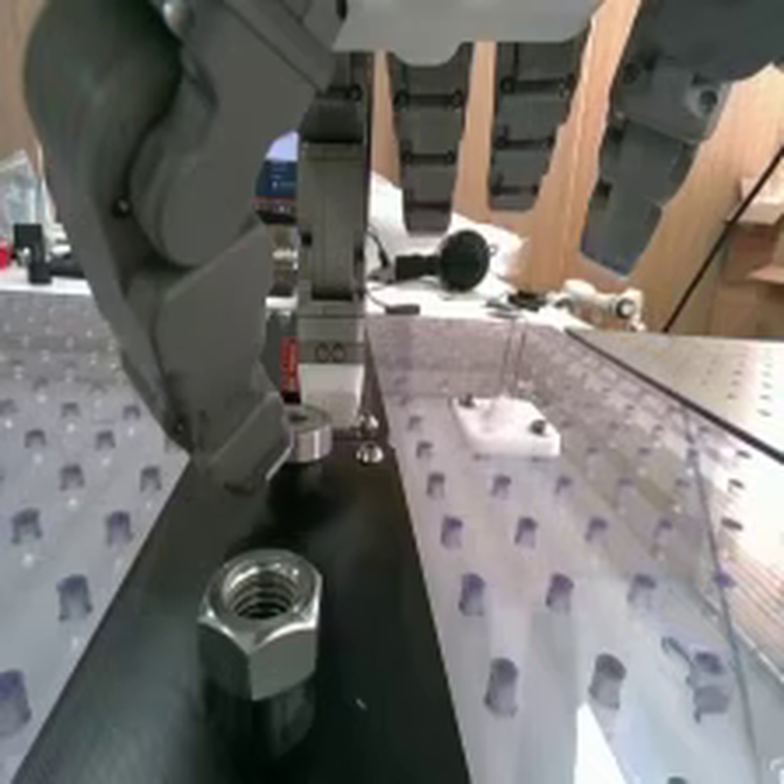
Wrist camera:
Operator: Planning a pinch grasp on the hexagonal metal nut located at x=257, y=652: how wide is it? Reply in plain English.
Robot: roughly 0.7 in
